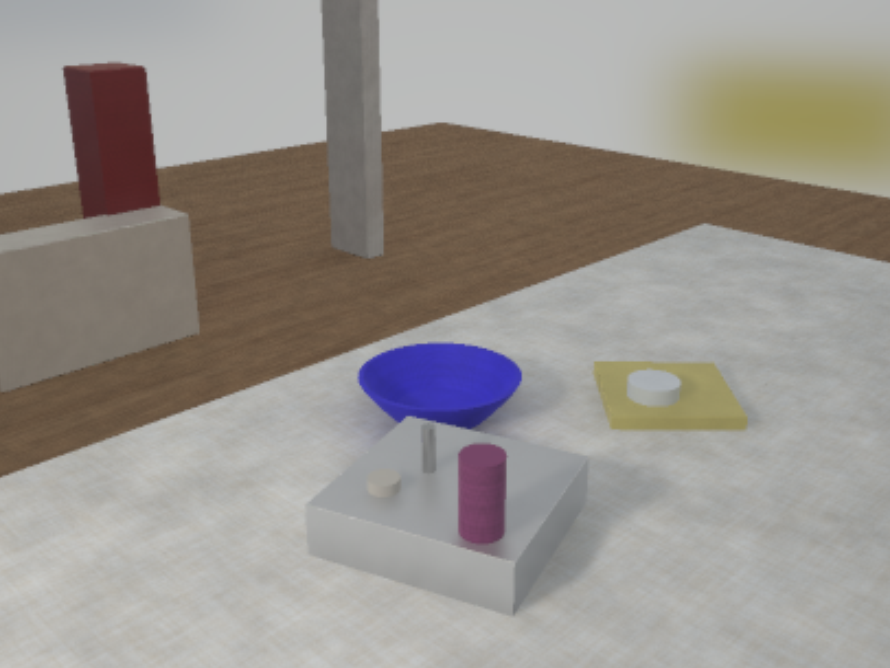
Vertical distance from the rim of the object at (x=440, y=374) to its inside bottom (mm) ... 30
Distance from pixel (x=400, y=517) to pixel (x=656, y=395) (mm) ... 274
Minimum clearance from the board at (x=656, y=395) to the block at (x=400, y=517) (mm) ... 109
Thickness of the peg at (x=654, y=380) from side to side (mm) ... 42
